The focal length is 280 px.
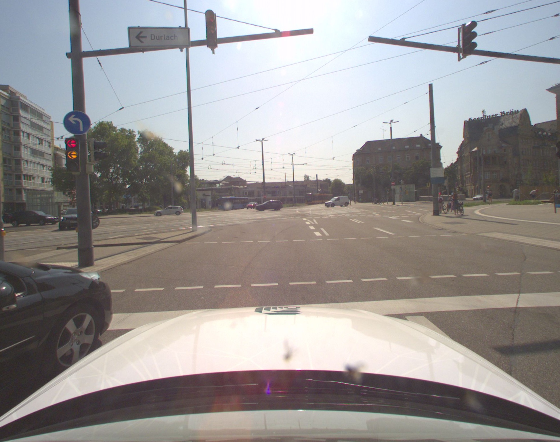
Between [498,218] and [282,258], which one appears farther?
[498,218]

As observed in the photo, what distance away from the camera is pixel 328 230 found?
14.7 metres

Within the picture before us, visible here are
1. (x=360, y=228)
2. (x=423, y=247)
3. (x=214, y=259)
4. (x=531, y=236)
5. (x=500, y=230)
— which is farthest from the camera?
(x=360, y=228)

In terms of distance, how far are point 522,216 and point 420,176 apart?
64.2 m

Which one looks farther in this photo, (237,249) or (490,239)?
(490,239)

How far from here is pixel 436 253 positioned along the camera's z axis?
7941mm

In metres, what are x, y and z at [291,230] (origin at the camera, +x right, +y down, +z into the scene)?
(0.59, 0.50, 14.81)

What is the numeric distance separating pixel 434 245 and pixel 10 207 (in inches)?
2671

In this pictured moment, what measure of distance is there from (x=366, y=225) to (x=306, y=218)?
6279mm

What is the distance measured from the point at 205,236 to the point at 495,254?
34.2 ft

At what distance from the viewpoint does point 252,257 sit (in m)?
7.77

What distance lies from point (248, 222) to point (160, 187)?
52.0 metres

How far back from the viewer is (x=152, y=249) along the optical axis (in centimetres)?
942

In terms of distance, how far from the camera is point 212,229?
1606 centimetres

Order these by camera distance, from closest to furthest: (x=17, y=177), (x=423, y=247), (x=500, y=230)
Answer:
(x=423, y=247) < (x=500, y=230) < (x=17, y=177)

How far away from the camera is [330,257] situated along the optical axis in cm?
768

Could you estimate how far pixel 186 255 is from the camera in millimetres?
8339

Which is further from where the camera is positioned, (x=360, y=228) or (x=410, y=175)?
(x=410, y=175)

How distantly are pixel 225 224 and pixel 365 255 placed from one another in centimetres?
1303

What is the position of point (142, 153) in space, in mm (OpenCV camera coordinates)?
(-31119, -15014, 60998)

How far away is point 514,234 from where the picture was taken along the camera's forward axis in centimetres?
1120

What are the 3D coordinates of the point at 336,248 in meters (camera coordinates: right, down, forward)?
(1.81, 0.86, 9.29)

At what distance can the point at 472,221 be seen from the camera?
16.2 metres
